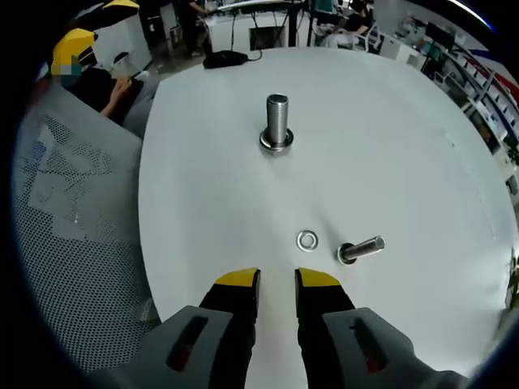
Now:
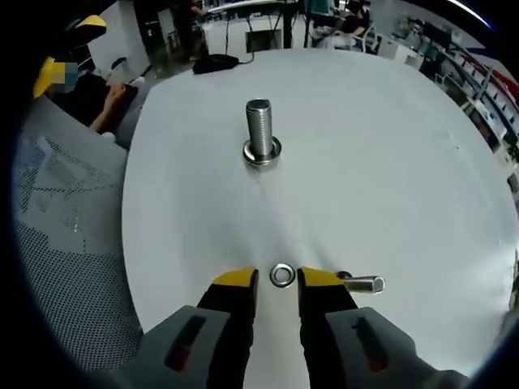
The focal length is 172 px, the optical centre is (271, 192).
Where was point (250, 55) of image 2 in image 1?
[257, 52]
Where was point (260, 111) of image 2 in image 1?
[279, 104]
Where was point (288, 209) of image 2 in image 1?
[300, 191]
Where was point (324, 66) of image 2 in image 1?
[330, 64]
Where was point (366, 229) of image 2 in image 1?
[369, 212]
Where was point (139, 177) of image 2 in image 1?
[156, 163]
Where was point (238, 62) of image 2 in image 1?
[246, 59]
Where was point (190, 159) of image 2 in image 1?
[208, 146]
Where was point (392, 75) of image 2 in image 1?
[395, 75]
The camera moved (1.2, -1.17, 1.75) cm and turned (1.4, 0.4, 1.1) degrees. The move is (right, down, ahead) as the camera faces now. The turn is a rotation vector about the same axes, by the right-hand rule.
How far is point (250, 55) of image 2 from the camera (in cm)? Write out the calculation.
In image 1: (257, 52)
Lens distortion: too large to triangulate
Depth by eye ≈ 34.5 cm
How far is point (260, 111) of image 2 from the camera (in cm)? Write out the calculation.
In image 1: (279, 104)
Lens distortion: too large to triangulate
Depth by eye ≈ 11.2 cm
